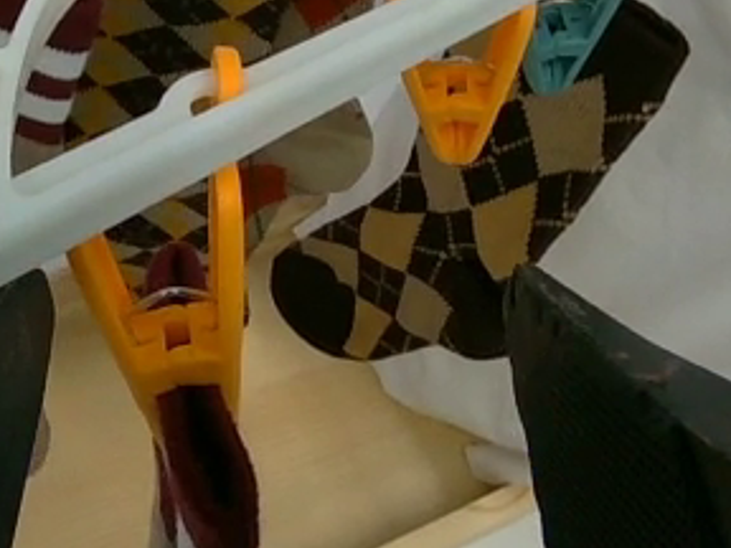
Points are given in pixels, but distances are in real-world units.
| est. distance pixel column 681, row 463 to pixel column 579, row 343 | 3 cm |
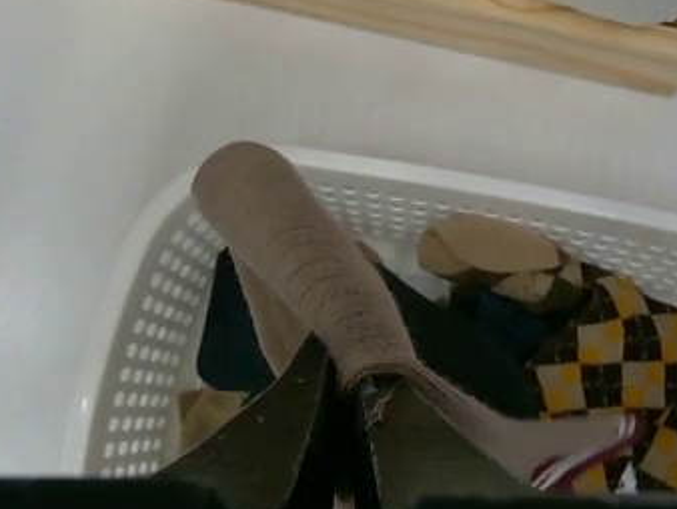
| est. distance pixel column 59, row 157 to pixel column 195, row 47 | 10 cm |
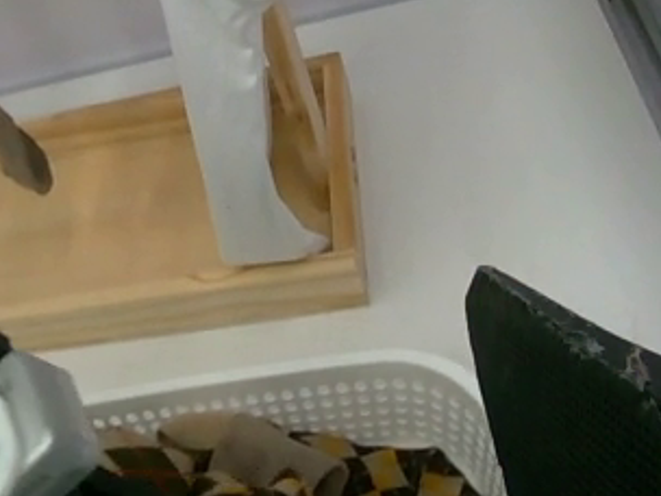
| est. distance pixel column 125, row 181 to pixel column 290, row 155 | 22 cm |
